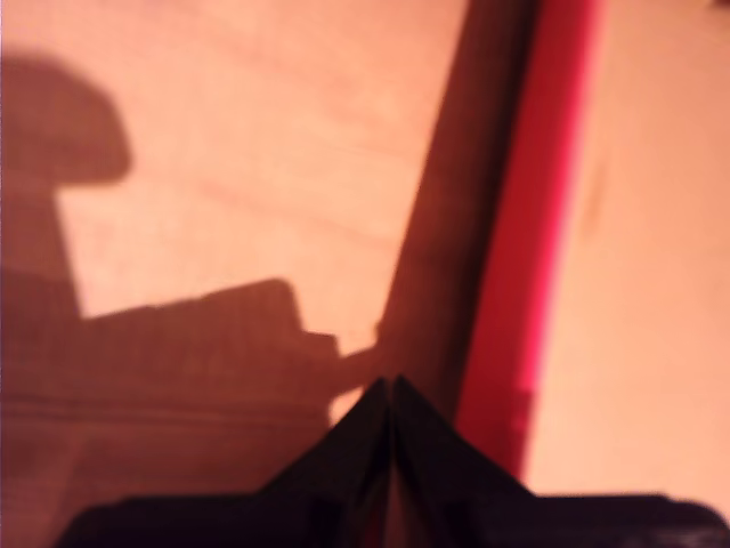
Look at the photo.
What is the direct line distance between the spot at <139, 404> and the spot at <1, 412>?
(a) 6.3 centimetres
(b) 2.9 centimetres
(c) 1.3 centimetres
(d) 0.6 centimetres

b

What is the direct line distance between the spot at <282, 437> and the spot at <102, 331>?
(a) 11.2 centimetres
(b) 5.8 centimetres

b

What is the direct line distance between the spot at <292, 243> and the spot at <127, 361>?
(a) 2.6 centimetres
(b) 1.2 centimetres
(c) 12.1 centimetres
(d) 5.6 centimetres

d

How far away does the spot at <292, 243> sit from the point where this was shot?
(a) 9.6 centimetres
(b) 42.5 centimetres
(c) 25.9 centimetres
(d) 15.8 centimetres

d

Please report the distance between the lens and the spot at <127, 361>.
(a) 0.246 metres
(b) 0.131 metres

b

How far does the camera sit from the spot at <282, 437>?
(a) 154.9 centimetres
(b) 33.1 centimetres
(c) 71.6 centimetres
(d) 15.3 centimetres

d

